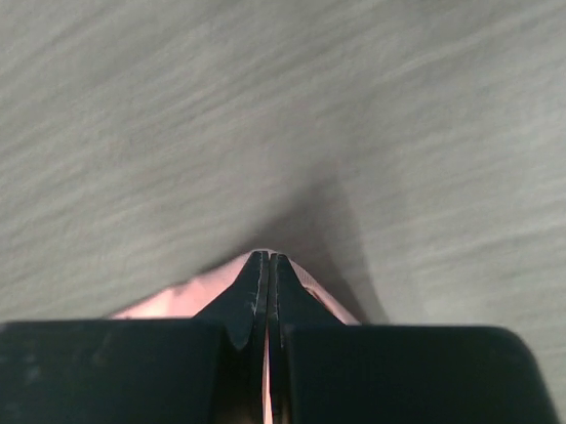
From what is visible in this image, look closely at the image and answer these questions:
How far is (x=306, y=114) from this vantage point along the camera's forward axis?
0.655ft

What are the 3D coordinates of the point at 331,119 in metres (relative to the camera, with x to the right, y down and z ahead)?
(0.024, -0.045, 0.197)

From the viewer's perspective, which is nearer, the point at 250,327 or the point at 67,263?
the point at 250,327

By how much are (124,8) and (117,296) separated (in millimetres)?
178

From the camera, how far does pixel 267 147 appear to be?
21.0 centimetres

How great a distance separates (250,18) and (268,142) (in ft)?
0.20

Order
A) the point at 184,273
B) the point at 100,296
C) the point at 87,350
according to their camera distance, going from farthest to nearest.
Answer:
the point at 100,296 > the point at 184,273 > the point at 87,350

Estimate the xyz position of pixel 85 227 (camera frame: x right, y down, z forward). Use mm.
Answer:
(-130, 10, 260)

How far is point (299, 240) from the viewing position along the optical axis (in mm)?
220

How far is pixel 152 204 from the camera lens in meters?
0.24

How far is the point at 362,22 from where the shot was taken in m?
0.18

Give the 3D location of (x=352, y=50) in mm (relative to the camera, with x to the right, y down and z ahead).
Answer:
(32, -74, 186)

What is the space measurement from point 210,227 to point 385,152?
0.348ft

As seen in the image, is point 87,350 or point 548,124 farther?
point 548,124

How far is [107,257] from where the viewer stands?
0.859 feet

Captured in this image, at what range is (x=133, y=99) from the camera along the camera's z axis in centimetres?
22.5

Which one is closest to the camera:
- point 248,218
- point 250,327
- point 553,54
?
point 250,327

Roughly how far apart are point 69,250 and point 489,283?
0.847 ft

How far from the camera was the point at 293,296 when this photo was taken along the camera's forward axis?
103 millimetres

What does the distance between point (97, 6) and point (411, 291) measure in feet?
0.74

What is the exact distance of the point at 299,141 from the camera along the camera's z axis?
0.20 metres

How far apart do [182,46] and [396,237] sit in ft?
0.48

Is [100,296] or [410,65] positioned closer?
[410,65]
